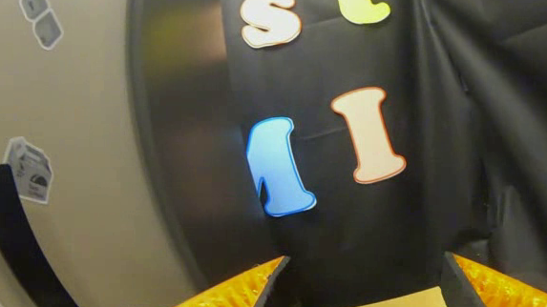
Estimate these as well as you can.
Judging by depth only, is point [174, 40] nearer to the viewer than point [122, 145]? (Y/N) N.
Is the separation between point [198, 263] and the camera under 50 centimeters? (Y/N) Y.
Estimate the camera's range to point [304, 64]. 89.3 centimeters.
